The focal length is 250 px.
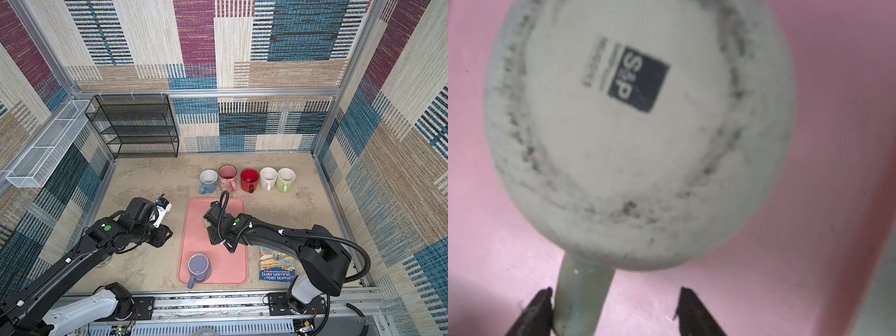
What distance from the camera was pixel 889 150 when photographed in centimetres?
15.7

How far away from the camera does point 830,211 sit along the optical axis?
0.156m

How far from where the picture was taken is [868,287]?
0.487ft

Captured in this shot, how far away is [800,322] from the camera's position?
0.510 feet

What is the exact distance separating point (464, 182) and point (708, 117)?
153 mm

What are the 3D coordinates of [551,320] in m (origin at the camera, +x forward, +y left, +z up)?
(0.077, 0.040, -0.048)

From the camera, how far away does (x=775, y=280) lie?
153mm

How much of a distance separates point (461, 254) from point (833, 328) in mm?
212

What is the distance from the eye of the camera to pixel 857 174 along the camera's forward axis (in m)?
0.156

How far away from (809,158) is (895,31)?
73 mm

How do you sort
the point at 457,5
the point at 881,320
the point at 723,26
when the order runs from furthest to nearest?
the point at 881,320
the point at 457,5
the point at 723,26

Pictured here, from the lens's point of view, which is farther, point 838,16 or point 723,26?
point 838,16

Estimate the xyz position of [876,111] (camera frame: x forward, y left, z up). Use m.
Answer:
(0.156, -0.102, 0.027)

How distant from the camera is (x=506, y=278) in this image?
135 millimetres

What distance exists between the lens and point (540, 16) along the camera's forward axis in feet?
0.178

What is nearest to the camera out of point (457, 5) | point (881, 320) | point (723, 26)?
point (723, 26)

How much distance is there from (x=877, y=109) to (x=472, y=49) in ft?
0.747

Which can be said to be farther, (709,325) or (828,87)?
(828,87)

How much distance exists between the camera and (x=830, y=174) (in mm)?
155

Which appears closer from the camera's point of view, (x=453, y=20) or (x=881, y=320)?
(x=453, y=20)

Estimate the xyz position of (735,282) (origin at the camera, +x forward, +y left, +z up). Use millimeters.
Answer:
(151, -33, -59)

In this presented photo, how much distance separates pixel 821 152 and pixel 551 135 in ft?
0.478

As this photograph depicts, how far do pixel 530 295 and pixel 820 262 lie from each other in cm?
16.5
